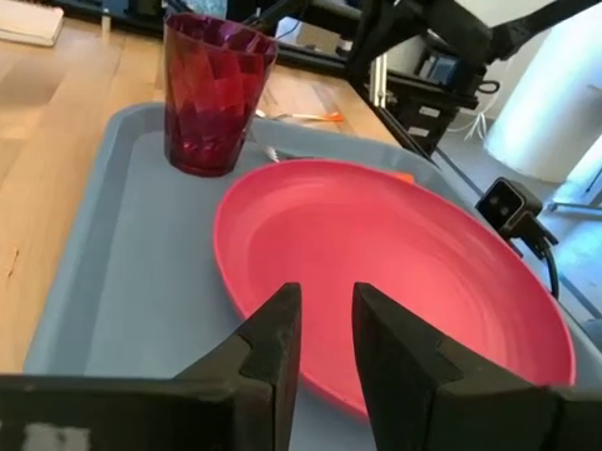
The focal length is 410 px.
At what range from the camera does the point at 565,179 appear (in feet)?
10.889

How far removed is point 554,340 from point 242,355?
291 mm

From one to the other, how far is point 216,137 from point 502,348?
27.2 centimetres

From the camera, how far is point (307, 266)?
0.985 ft

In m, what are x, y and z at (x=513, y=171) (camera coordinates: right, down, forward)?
(1.726, -0.443, 3.347)

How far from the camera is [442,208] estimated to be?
37.5 centimetres

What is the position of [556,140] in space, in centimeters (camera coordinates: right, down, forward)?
(193.1, -64.1, 312.2)

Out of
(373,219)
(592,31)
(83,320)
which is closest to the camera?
(83,320)

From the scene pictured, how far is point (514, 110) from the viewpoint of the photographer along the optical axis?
10.701 ft

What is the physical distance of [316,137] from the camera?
0.458m

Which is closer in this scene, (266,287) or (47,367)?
(47,367)

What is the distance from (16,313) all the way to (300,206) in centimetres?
21.5

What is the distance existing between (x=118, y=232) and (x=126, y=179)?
2.43 inches

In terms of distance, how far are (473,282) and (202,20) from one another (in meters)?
0.311

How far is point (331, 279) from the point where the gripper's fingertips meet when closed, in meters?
0.190

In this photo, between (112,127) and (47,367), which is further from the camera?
(112,127)

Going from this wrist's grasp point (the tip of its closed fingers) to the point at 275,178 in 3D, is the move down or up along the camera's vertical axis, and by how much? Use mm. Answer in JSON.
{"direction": "up", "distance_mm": 59}

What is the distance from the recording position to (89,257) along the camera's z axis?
22.8 centimetres

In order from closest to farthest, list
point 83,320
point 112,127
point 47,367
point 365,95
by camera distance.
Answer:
point 47,367 → point 83,320 → point 112,127 → point 365,95

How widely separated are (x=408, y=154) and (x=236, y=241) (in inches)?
11.09

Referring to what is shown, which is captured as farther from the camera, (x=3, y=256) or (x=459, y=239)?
(x=459, y=239)

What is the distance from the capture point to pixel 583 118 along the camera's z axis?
2.994 meters

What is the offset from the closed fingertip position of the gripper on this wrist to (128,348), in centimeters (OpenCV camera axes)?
(-9.8, 4.6, 10.2)

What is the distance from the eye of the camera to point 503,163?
341.8cm

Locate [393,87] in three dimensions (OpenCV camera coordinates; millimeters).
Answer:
(179, -270, 797)

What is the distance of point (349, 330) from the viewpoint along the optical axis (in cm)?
26.6

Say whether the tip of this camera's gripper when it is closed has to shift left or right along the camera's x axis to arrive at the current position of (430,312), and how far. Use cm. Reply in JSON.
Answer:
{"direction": "right", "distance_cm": 8.9}
